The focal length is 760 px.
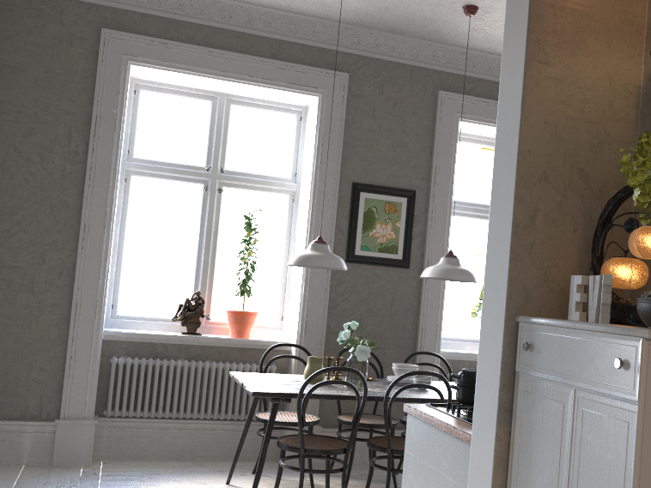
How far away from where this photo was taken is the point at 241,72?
18.4ft

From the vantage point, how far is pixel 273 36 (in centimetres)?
570

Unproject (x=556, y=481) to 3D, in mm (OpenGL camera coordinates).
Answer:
(655, -674, -2096)

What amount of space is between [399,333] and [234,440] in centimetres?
148

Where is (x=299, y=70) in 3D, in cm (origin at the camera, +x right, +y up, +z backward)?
(-19, 129, -572)

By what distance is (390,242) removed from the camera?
587 cm

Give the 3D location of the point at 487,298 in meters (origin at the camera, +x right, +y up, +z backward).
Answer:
(0.55, -0.18, -2.54)

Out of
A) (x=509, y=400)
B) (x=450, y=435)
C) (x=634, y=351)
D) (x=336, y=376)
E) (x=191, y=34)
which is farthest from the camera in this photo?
(x=191, y=34)

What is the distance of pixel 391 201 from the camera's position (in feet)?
19.3

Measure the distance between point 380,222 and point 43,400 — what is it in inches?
105

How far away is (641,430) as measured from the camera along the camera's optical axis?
1767mm

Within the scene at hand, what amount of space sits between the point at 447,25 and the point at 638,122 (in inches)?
124

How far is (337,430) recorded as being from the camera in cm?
567

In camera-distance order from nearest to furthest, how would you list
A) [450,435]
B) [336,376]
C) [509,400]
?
[509,400] < [450,435] < [336,376]

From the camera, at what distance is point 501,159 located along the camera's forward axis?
2.54m

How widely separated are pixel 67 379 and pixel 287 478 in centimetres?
162

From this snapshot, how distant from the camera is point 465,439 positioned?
2677mm

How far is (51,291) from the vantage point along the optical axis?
5.27 metres

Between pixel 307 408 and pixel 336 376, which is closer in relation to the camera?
pixel 336 376

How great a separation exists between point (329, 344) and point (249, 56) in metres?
2.20

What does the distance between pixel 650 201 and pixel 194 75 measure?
4122mm

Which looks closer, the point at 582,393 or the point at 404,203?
the point at 582,393

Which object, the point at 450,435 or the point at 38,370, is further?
the point at 38,370
